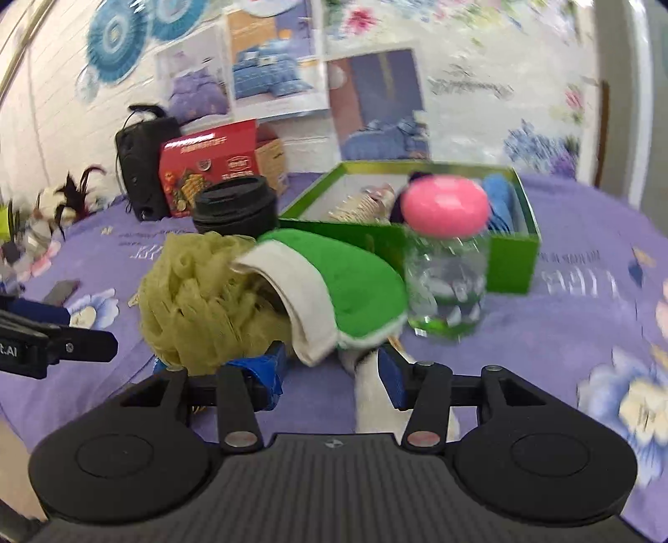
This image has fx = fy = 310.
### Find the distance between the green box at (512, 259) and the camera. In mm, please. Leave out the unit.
254

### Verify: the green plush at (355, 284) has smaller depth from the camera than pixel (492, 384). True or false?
false

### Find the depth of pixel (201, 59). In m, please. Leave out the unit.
0.508

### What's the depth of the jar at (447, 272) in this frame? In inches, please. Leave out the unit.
8.4

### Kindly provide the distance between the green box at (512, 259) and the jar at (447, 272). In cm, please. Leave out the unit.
9.2

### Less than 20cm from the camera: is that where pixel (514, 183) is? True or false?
false

